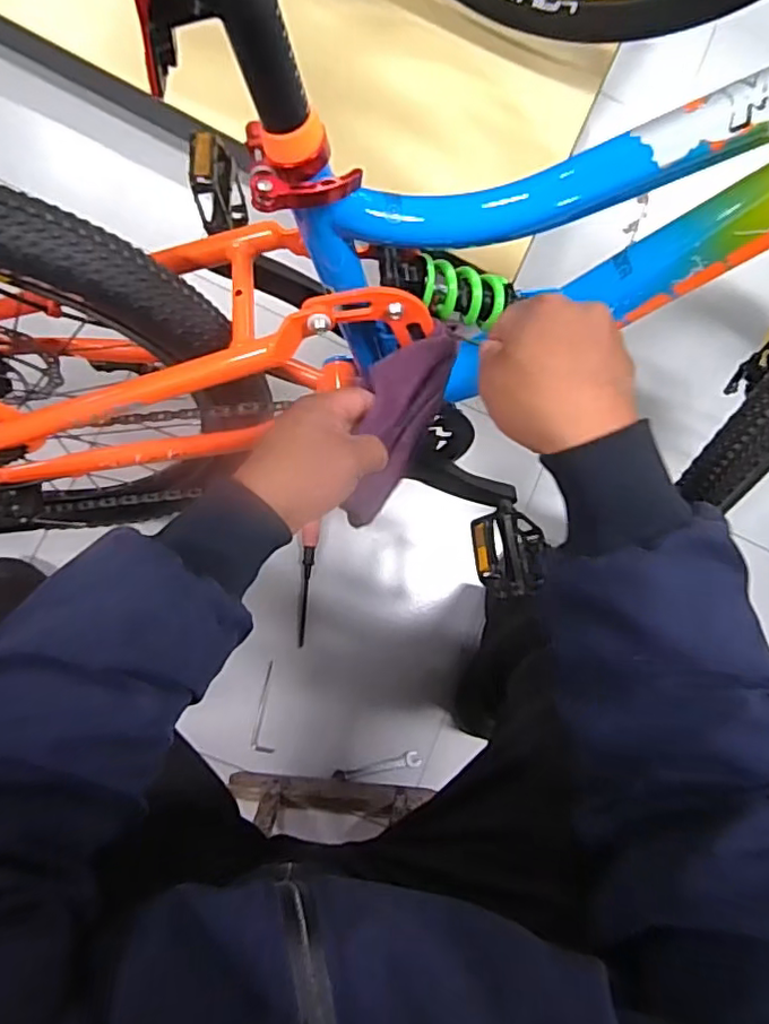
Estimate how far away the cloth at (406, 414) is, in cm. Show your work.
Edge pixels: (418, 340), (363, 527)
Actual size across the view ≈ 14.9 cm
Apparent size = √((418 − 363)² + (527 − 340)²) = 195 px
Focal length ≈ 640 px
Distance from the camera = focal length × actual size / apparent size = 640 × 14.9 / 195 = 48.9 cm
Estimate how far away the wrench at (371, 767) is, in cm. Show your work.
Edge pixels: (331, 777), (421, 758)
Actual size across the view ≈ 13.0 cm
Apparent size = √((421 − 331)² + (777 − 758)²) = 92 px
Distance from the camera = focal length × actual size / apparent size = 640 × 13.0 / 92 = 90.4 cm
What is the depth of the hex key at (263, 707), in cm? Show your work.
Edge pixels: (269, 661), (270, 754)
Actual size across the view ≈ 12.7 cm
Apparent size = √((270 − 269)² + (754 − 661)²) = 93 px
Distance from the camera = focal length × actual size / apparent size = 640 × 12.7 / 93 = 87.4 cm
